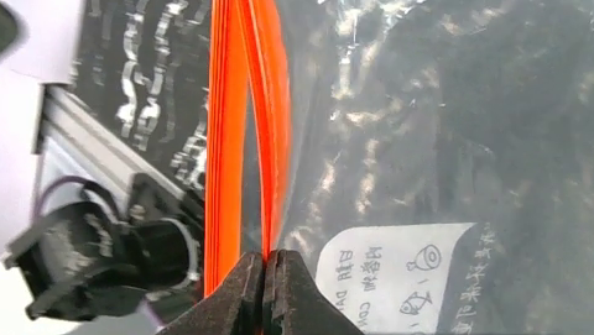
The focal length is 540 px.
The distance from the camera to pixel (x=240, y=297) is 102 millimetres.
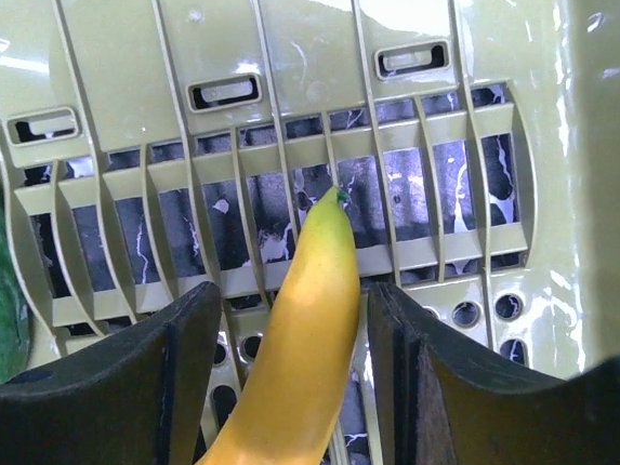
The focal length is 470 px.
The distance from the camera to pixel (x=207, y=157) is 162 millimetres.
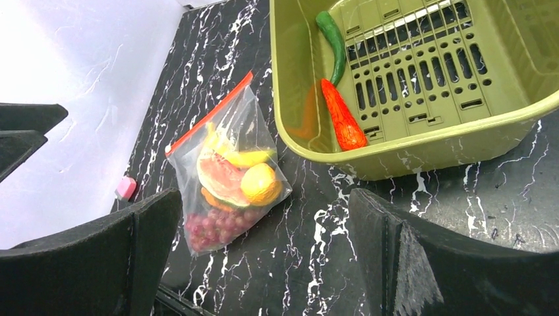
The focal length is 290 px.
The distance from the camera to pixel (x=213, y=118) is 566 millimetres.
